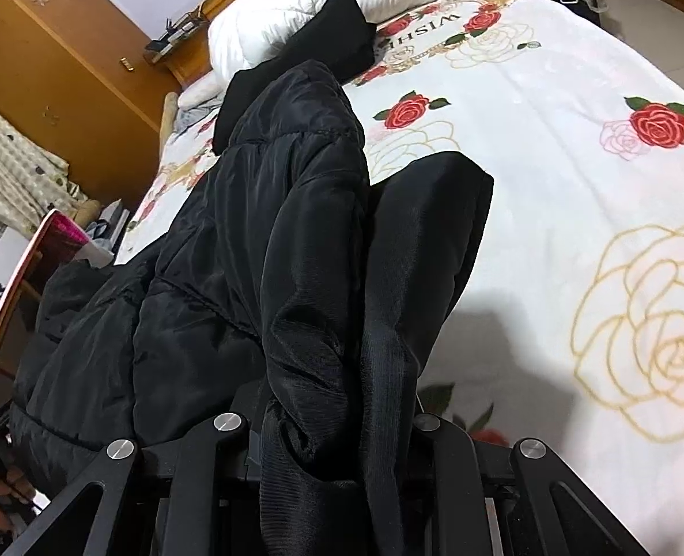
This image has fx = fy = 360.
Input: Depth to the point at (438, 129), please. Give it in cm. Just the number.
Output: 46.6
Input: Depth to the point at (587, 282), please. Give it in cm. Just the number.
Output: 24.3
Input: Depth to the point at (477, 10), please. Give it in cm. Just the number.
Output: 61.7
Input: Depth to the point at (457, 354), please. Give it in cm. Just the number.
Output: 28.0
Input: Depth to the point at (170, 120), please. Give it in cm. Just the number.
Output: 137.1
Input: Depth to the point at (462, 391), please. Give it in cm. Just the number.
Output: 25.9
Input: How far into the scene is the point at (318, 234), counting from the camera (cm)? Just the number.
Output: 8.3
